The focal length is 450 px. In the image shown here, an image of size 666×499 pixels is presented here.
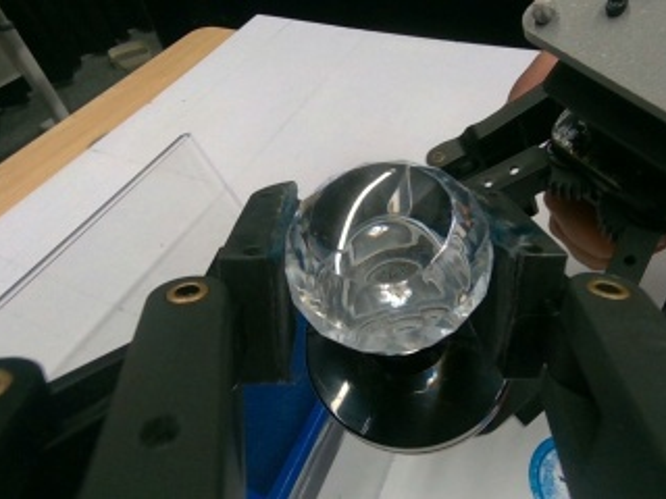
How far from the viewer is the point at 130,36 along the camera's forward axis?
1975mm

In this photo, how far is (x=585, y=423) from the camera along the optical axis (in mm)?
69

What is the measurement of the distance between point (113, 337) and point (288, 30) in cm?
42.8

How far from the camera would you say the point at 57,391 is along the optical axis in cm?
7.0

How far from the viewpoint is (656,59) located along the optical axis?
0.097 metres

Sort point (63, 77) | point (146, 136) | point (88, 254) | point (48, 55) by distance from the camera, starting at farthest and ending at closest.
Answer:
point (63, 77) → point (48, 55) → point (146, 136) → point (88, 254)

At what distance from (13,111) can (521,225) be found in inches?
84.52

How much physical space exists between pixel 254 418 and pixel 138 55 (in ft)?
7.054

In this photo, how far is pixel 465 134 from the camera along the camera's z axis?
17.3 cm

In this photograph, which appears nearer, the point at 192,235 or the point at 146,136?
the point at 192,235

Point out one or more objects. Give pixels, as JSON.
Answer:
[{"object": "glass ball", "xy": [388, 254]}]

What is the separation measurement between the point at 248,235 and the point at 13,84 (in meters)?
2.038

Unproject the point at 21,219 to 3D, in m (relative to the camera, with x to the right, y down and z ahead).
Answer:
(-0.236, -0.023, 0.351)

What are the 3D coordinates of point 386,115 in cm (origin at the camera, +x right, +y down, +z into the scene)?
(4.7, -11.8, 39.6)

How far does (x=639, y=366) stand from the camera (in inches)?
2.30

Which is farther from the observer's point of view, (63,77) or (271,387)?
(63,77)

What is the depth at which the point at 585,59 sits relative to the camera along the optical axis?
0.103 meters

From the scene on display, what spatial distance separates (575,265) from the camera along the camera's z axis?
274mm
